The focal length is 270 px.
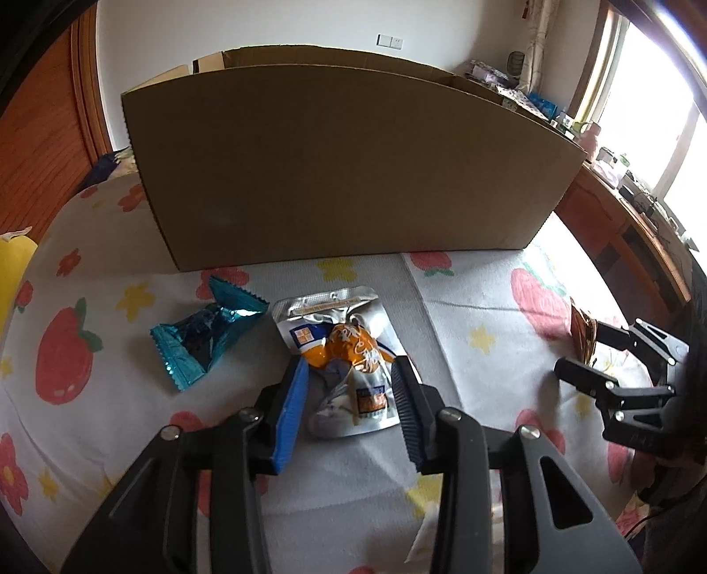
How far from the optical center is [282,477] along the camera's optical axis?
0.100 metres

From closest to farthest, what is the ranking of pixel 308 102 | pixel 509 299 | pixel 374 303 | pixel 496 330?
pixel 308 102 < pixel 374 303 < pixel 496 330 < pixel 509 299

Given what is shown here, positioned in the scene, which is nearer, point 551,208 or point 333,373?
point 333,373

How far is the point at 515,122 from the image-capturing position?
0.365ft

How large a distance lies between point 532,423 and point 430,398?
0.346 ft

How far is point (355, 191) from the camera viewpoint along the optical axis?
14.0cm

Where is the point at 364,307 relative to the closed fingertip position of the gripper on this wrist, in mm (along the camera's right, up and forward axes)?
(7, 27, 10)

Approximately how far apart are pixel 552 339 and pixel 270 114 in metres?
0.237

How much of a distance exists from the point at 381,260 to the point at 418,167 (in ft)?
0.242

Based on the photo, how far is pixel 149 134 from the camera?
0.260ft

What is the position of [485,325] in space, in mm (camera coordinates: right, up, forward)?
(92, -22, 169)

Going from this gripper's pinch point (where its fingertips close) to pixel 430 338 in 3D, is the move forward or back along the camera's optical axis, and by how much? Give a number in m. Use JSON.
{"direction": "forward", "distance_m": 0.027}

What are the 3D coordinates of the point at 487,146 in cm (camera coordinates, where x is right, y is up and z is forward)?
(7.8, 8.4, 12.5)

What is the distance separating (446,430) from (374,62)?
363 mm

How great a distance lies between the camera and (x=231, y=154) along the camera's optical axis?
0.338 ft

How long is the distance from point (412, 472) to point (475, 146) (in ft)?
0.574

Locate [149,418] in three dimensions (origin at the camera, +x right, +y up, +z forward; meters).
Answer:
(-0.104, -0.065, 0.100)

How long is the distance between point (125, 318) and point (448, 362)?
0.204m

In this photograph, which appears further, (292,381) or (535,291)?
(535,291)

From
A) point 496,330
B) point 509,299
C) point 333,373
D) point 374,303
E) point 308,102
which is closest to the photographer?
point 308,102

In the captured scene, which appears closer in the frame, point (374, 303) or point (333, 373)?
point (333, 373)

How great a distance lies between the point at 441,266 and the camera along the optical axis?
196mm

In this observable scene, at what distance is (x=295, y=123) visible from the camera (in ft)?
0.325

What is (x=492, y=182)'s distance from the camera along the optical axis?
151mm

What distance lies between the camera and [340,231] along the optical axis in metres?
0.164

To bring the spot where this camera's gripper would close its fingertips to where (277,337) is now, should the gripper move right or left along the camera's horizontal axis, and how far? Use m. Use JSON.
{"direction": "left", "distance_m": 0.040}

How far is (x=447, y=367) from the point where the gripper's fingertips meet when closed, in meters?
0.059
